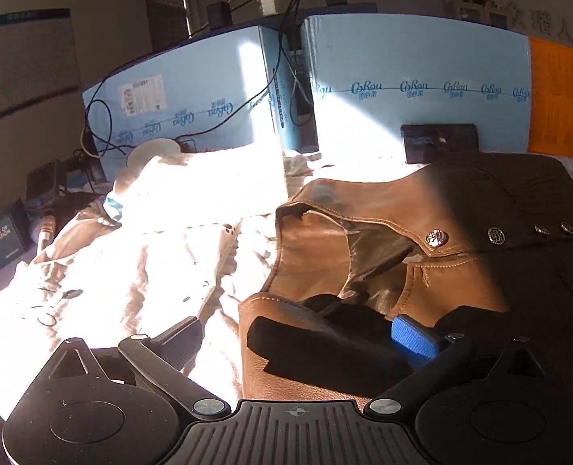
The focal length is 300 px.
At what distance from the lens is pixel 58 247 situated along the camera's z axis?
342 millimetres

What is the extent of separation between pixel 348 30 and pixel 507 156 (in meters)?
0.31

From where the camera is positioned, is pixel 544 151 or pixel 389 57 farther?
pixel 544 151

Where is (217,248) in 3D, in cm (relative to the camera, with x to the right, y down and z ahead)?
(-7.1, 1.7, 30.6)

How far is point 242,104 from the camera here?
1.568ft

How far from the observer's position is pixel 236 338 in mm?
206

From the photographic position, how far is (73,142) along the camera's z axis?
180.0cm

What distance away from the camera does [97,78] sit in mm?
1920

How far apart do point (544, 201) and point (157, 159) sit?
0.55 metres

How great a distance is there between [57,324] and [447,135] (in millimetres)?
619

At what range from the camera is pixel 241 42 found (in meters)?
0.42

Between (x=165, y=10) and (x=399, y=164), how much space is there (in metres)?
3.77

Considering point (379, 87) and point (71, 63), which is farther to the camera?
point (71, 63)

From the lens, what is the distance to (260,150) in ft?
1.46

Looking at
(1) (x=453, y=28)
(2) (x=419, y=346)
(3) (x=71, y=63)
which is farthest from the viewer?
(3) (x=71, y=63)

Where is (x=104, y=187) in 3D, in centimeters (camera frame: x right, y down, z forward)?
(-40.6, -10.5, 58.0)

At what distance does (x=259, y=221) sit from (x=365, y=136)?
253mm

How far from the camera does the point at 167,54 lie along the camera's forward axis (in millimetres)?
458

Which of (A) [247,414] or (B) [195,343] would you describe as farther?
(B) [195,343]

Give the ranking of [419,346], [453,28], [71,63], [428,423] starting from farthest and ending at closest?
[71,63], [453,28], [419,346], [428,423]

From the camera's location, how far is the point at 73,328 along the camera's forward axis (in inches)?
8.82

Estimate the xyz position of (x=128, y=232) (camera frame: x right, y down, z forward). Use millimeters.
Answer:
(-218, -2, 377)

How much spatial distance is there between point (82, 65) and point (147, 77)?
6.917 feet
